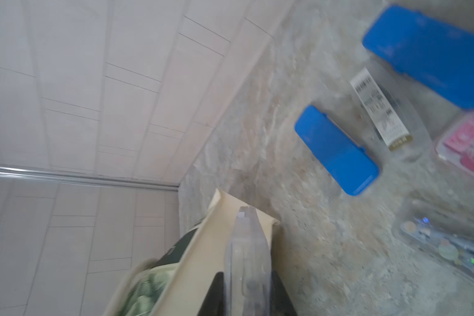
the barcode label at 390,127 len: 4.5 in.
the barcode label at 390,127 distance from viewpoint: 10.0 in.
